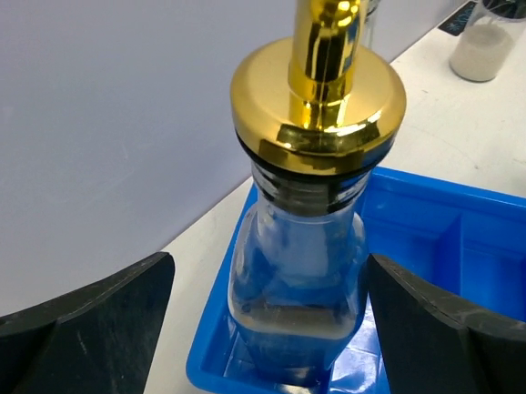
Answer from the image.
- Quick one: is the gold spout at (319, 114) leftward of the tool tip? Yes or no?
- no
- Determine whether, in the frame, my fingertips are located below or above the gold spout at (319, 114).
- below
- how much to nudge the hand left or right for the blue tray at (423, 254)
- right 14.4 centimeters
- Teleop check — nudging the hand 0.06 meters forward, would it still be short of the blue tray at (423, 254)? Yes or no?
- yes
